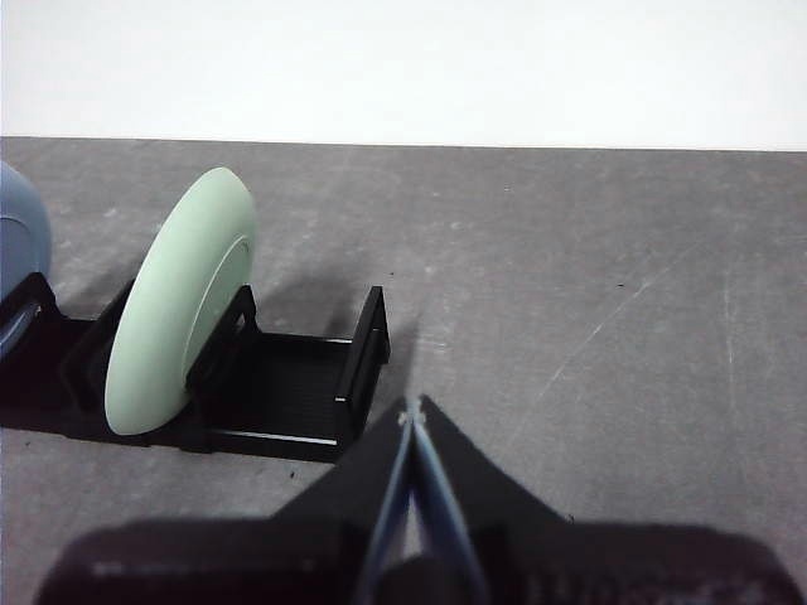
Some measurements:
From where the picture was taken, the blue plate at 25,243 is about 47.0 cm away.
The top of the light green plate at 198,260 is 18.9 cm above the table.
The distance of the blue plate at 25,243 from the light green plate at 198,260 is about 23.5 cm.
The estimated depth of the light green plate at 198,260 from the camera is 33.7 cm.
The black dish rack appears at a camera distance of 46.2 cm.
